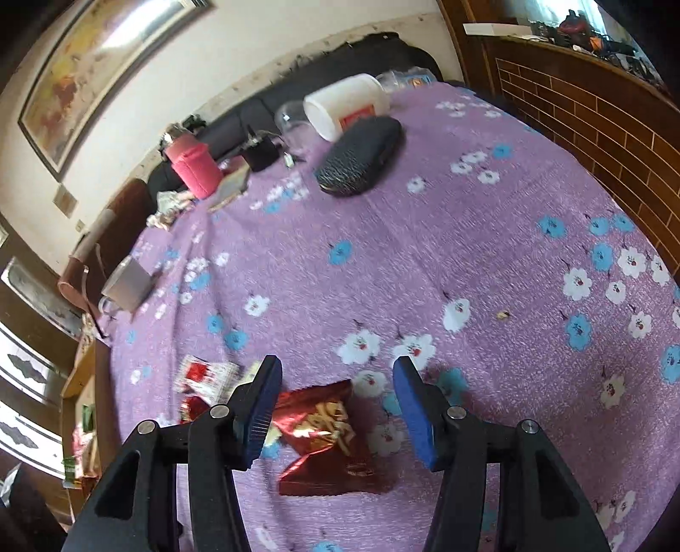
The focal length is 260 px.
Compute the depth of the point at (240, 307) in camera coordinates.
Looks like 23.0 centimeters.
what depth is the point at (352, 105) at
Estimated at 29.7 centimeters.
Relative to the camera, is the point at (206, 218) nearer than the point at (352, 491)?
No.
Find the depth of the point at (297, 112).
Maybe 36.6 centimeters.
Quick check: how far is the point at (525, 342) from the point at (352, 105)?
About 35.4 centimeters.
